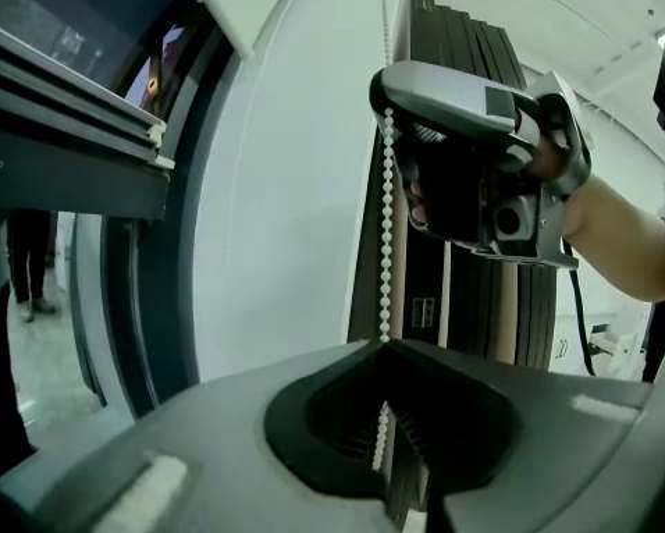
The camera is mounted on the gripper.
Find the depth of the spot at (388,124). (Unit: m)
I'd say 0.093 meters.

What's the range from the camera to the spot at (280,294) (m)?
The depth is 0.297 meters.

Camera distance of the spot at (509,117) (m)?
Roughly 0.065 meters.

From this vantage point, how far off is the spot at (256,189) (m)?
Maybe 0.283 meters.

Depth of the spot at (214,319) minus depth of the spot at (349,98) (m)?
About 0.076 meters further away.

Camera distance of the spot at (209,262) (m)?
That's 0.308 meters.

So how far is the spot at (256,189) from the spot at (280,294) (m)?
0.148 meters

